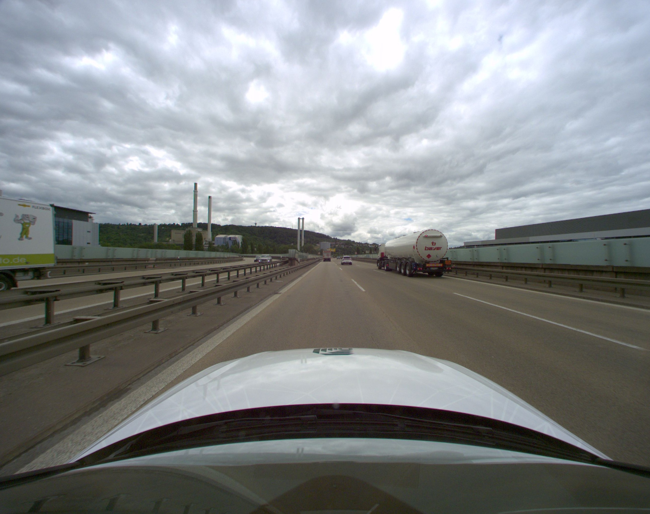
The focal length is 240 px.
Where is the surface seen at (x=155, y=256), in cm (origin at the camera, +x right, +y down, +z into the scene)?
(-2030, 7, 2831)

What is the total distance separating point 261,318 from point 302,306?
5.25 feet

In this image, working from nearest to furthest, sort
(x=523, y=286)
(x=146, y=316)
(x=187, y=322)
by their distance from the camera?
1. (x=146, y=316)
2. (x=187, y=322)
3. (x=523, y=286)

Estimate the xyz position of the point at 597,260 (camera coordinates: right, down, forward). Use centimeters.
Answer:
(1089, 21, 988)

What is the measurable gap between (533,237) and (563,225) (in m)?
8.79

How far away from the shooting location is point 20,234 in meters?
8.60

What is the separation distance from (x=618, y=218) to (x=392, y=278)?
82822mm

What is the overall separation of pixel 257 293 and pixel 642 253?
13801 millimetres

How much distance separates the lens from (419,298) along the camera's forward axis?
859cm

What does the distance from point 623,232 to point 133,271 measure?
90.1m

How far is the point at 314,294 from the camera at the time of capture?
989 centimetres

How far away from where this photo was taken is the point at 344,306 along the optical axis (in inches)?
296

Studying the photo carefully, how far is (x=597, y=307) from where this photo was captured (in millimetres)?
7002

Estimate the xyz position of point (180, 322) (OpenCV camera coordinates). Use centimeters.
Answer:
(-325, 144, 530)

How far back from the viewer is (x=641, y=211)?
57452mm

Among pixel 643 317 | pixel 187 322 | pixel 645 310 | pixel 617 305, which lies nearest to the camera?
pixel 187 322

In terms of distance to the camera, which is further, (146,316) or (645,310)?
(645,310)

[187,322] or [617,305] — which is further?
[617,305]

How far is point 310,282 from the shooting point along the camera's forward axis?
48.3 ft

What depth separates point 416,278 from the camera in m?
16.6

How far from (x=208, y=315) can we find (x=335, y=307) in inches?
135

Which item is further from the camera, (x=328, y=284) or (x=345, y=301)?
(x=328, y=284)

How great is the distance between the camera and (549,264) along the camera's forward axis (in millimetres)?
11918
